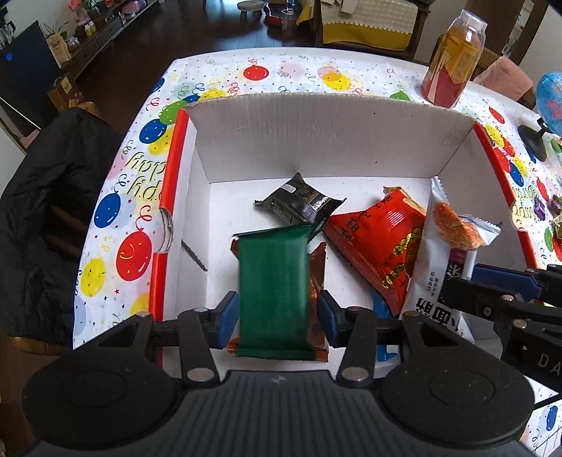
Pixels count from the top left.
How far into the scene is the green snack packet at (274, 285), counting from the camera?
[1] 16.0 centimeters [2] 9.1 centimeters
1
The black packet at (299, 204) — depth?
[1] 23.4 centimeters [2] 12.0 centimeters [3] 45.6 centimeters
1
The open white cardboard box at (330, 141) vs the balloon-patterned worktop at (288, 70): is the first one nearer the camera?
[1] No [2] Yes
2
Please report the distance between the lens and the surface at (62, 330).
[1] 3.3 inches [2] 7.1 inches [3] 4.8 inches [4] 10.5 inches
4
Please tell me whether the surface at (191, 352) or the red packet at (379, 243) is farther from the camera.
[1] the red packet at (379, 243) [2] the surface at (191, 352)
1
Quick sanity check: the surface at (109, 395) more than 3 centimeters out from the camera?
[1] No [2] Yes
2
